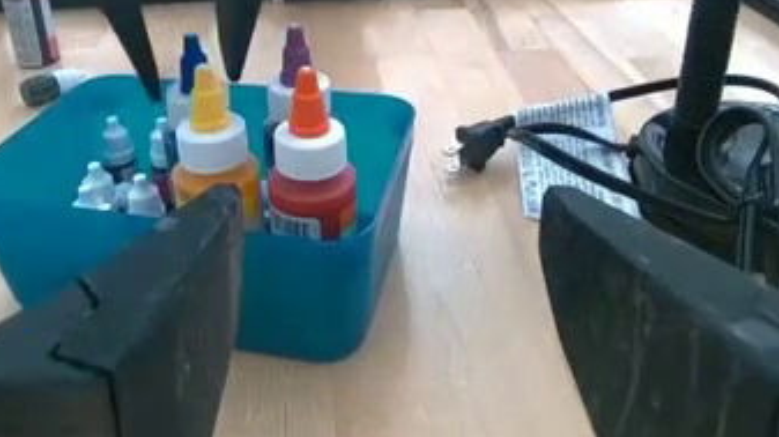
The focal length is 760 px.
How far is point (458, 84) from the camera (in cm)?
54.3
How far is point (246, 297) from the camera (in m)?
0.289
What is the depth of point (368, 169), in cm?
38.9
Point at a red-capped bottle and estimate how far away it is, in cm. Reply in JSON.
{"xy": [310, 183], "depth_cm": 27.1}
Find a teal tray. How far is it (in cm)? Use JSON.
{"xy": [310, 280], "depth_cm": 27.7}
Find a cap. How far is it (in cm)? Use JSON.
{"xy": [213, 130], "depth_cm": 28.4}
